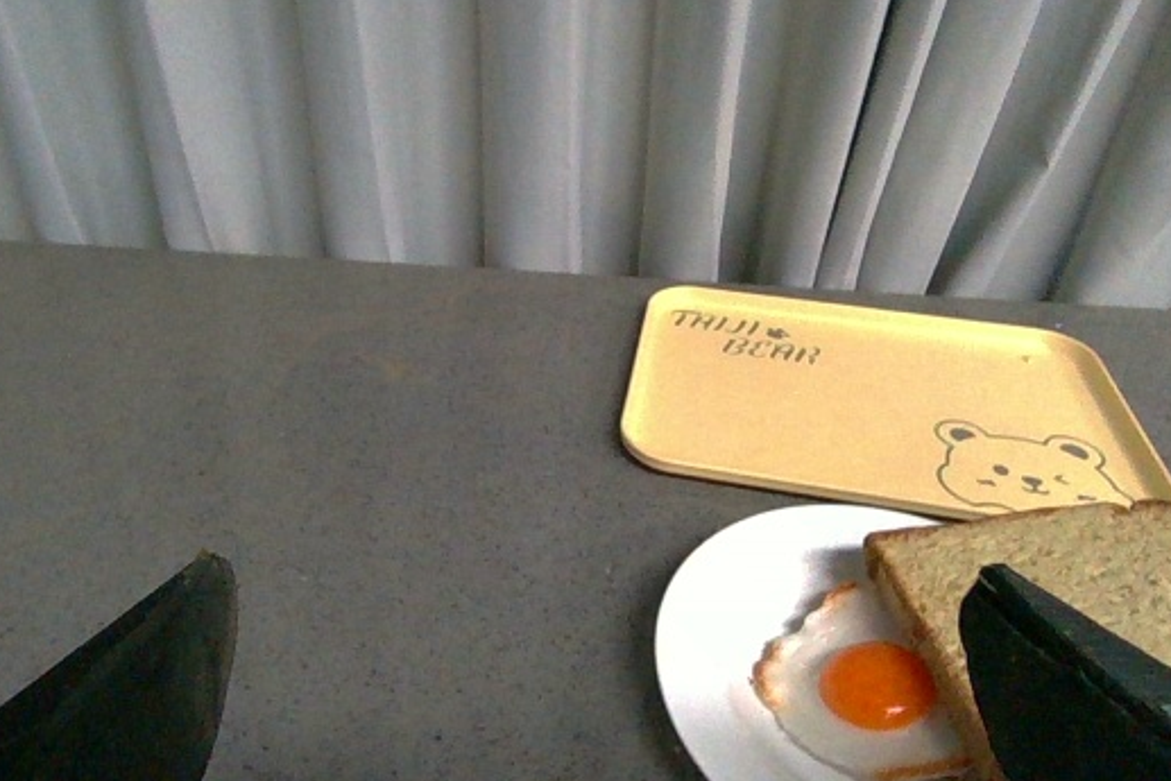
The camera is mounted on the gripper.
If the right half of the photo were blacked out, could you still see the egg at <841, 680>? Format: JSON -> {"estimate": "no"}
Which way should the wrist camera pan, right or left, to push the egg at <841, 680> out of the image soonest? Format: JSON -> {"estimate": "left"}
